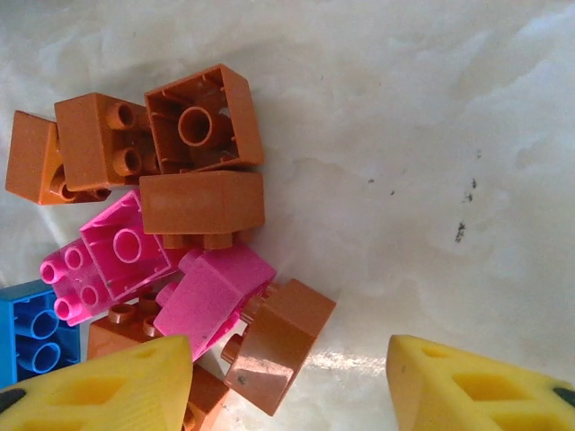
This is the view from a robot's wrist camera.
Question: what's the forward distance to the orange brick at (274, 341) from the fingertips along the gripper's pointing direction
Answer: 0.016 meters.

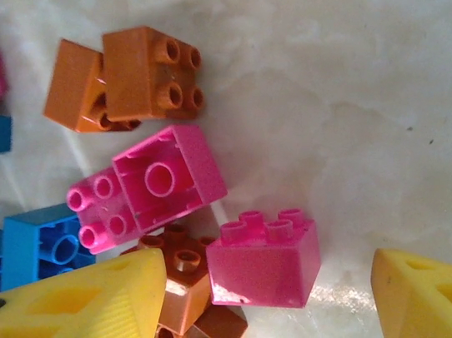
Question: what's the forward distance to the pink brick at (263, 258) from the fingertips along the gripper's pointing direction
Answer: 0.006 meters.

